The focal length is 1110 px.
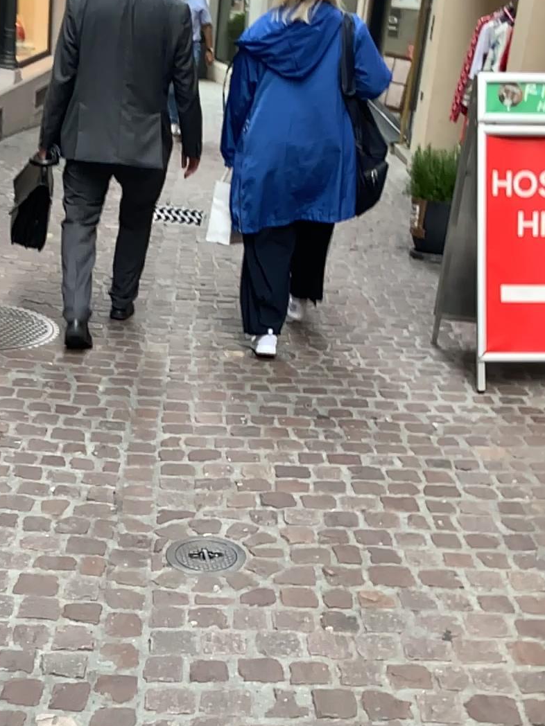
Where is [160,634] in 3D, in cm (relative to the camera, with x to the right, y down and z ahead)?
(-25, 62, 249)

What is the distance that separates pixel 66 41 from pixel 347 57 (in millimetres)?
1087

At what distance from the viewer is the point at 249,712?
7.35 ft

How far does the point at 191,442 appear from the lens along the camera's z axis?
3.60 m

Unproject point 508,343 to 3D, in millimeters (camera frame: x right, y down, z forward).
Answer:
(911, -74, 4320)

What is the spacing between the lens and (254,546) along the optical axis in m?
2.94

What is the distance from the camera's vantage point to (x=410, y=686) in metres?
2.36

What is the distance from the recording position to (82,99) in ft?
13.9

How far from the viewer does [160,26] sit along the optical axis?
4.22 metres

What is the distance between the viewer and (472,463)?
3561 mm

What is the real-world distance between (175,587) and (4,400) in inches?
52.9

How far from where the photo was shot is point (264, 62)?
4.27 metres

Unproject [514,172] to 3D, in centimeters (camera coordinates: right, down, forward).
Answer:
(92, -73, 427)

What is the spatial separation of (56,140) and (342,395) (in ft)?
4.91

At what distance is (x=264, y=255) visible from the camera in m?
4.67
